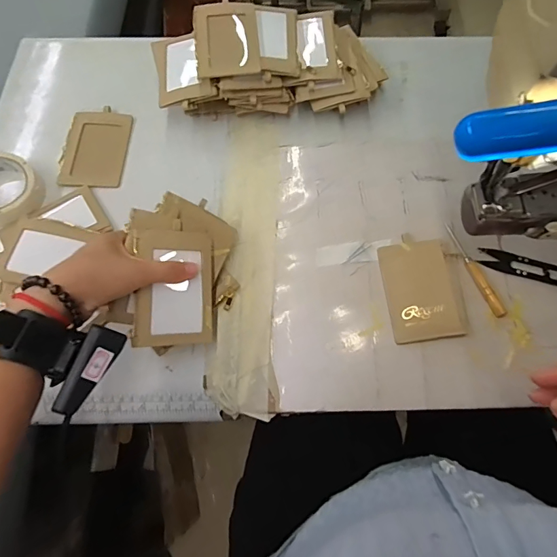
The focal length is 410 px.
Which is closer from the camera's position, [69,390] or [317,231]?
[69,390]

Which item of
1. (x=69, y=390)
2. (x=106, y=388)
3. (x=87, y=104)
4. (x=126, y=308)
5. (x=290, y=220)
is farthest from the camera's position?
(x=87, y=104)

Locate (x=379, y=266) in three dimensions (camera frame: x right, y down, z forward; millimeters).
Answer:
(115, -15, 462)

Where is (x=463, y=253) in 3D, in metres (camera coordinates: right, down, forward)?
(0.211, -0.030, 0.457)

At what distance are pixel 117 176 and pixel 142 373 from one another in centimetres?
24.3

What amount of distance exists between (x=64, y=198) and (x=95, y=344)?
0.802 feet

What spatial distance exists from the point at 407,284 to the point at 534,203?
0.529ft

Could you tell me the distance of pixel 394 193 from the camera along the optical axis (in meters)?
0.488

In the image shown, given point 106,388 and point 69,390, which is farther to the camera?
point 106,388

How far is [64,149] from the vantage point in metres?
0.525

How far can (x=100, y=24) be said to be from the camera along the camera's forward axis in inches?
28.83

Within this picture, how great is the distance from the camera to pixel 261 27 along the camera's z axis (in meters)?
0.480

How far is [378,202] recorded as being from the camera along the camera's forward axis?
48.7cm

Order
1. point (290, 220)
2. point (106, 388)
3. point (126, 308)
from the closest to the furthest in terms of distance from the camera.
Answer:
point (126, 308) < point (106, 388) < point (290, 220)

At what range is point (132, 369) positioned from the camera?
432mm

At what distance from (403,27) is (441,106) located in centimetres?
120.5

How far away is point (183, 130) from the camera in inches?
20.88

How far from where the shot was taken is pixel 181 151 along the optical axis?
0.521 meters

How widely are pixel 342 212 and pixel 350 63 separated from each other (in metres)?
0.192

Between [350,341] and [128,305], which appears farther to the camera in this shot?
[350,341]

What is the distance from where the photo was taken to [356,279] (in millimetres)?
458

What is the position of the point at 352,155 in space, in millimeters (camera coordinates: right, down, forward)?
(94, -157, 508)

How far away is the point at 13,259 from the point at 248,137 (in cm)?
30.2
